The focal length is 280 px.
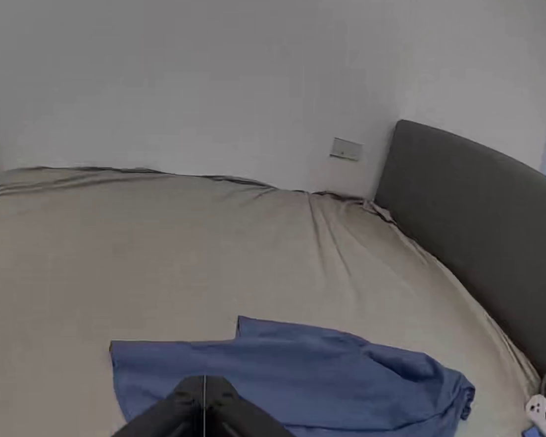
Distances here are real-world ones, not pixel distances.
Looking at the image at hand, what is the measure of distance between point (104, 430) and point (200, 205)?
808 millimetres

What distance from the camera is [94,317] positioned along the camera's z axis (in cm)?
41.5

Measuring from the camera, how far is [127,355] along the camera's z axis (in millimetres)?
369

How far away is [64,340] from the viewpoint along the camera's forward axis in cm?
34.9

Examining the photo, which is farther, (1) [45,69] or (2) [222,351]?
(1) [45,69]

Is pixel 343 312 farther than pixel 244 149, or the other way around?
pixel 244 149

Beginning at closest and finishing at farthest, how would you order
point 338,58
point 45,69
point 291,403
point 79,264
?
point 291,403
point 79,264
point 45,69
point 338,58

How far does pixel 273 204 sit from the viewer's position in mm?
1153

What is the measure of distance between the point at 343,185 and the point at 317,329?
1103 millimetres

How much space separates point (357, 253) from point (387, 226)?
456 millimetres

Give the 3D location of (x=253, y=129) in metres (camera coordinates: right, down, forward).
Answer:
(-0.079, -0.416, 1.280)

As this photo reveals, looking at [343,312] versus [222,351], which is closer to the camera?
[222,351]

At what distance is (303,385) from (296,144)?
1.14 metres

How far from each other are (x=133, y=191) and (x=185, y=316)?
0.67 meters

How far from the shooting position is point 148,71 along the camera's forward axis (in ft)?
3.41

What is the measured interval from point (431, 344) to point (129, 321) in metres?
0.70

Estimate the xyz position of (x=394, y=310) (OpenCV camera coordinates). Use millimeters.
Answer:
(331, 228, 689)

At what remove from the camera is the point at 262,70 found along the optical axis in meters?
1.18

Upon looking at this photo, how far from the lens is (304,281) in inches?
27.63

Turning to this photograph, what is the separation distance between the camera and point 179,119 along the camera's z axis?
116.8cm

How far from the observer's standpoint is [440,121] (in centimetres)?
117.9

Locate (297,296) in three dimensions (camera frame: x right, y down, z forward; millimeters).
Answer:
(61, 178, 638)

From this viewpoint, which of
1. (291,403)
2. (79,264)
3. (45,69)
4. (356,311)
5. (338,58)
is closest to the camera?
(291,403)
